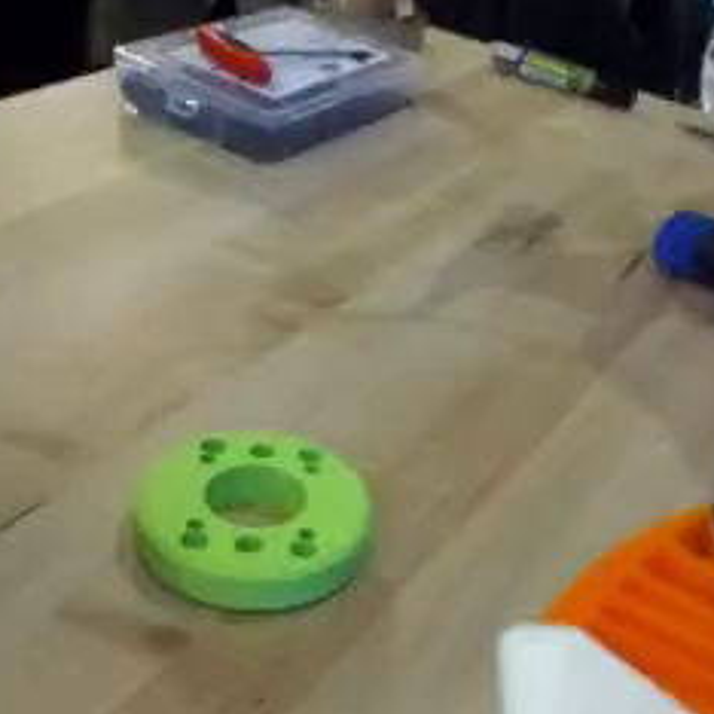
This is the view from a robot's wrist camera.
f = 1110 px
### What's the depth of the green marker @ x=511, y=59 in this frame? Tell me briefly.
Estimated at 94.1 cm.

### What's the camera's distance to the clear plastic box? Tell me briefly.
Depth: 72.6 cm.

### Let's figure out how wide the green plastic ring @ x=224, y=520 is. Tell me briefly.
That'd be about 8.6 cm.

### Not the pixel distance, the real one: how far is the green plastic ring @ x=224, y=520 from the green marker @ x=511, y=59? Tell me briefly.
Just about 67.7 cm.

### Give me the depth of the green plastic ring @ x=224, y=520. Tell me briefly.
39.8 cm from the camera.

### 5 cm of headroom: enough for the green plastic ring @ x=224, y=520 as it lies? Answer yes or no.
yes

